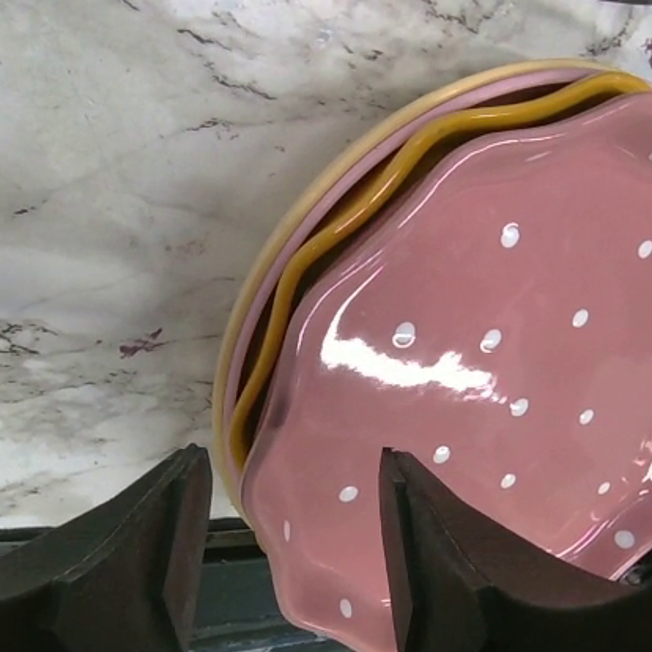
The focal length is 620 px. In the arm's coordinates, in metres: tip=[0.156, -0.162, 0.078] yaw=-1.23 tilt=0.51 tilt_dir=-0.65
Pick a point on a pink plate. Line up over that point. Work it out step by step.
Pink plate: pixel (553, 326)
Spot straight below the gripper: (275, 435)
Error right in the image: about 0.096 m
Error up in the image: about 0.006 m
Image right, in the arm's axes = (cos(yaw), sin(yaw)) = (cos(-1.23), sin(-1.23)) = (0.334, -0.942)
Image up, in the arm's axes = (-sin(yaw), cos(yaw)) = (0.942, 0.334)
Move = error right * image right + error up * image up = 0.096 * (0.334, -0.942) + 0.006 * (0.942, 0.334) = (0.038, -0.088) m
Goal = tip + move = (0.156, -0.162) + (0.038, -0.088) = (0.194, -0.250) m
Length of the move = sqrt(0.038^2 + (-0.088)^2) = 0.096 m
Lined up before the move (within 0.02 m)? 0.096 >= 0.02, so no
